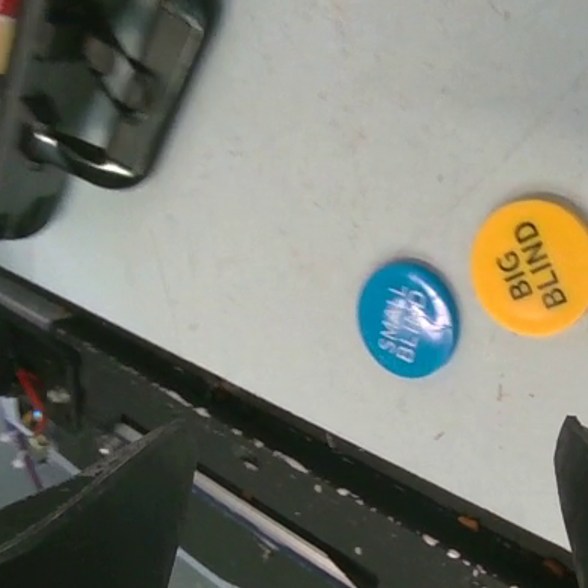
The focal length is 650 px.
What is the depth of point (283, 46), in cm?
28.3
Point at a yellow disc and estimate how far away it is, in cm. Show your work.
Location: (535, 253)
Edge pixels: (487, 219), (581, 313)
Apparent span = √((581 - 487)² + (313 - 219)²) = 133 px
Physical span ≈ 4.9 cm
Distance = focal length · physical span / apparent span = 650 · 4.9 / 133 = 23.9 cm
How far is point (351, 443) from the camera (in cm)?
32.8
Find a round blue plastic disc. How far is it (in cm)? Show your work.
Location: (407, 301)
Edge pixels: (408, 260), (408, 377)
Apparent span = 377 - 260 = 117 px
Physical span ≈ 5.0 cm
Distance = focal length · physical span / apparent span = 650 · 5.0 / 117 = 27.8 cm
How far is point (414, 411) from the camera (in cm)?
29.6
